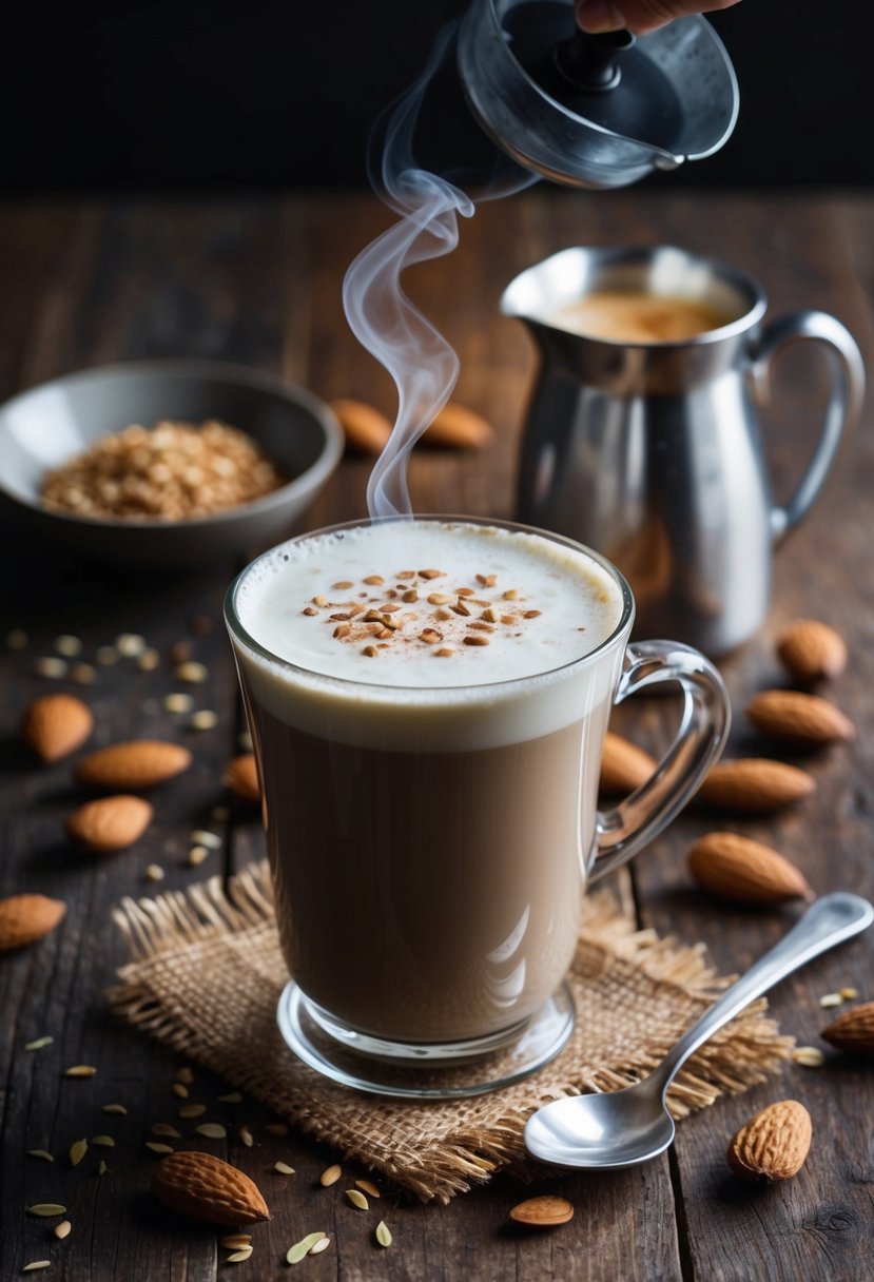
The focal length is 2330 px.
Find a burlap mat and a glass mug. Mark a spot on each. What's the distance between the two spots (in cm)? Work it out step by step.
Burlap mat: at (422, 1145), depth ≈ 49.8 cm
Glass mug: at (445, 783), depth ≈ 48.5 cm
Difference in the image plane ≈ 7.8 cm
Depth difference = 49.8 − 48.5 = 1.3 cm
Straight-line distance = √(difference in the image plane² + depth difference²) = √(7.8² + 1.3²) = 7.9 cm
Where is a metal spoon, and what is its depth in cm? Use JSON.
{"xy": [645, 1100], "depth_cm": 50.7}
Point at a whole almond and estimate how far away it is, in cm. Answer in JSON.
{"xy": [744, 871], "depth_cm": 57.8}
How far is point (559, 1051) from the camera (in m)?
0.528
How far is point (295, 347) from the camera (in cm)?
88.1
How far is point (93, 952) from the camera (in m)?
0.565
